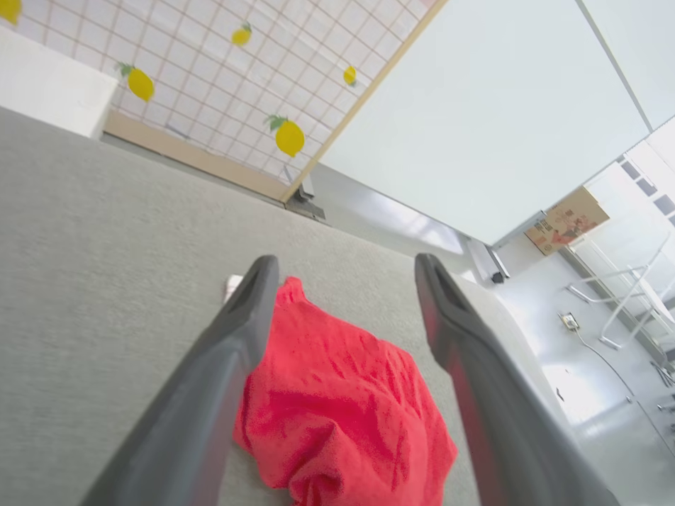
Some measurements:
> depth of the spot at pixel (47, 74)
Depth: 57.1 centimeters.
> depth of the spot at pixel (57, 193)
Depth: 24.3 centimeters.
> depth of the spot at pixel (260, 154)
Depth: 86.9 centimeters.
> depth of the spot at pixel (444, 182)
Depth: 131.8 centimeters.
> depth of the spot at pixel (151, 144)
Depth: 79.8 centimeters.
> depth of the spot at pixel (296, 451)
Depth: 19.8 centimeters.
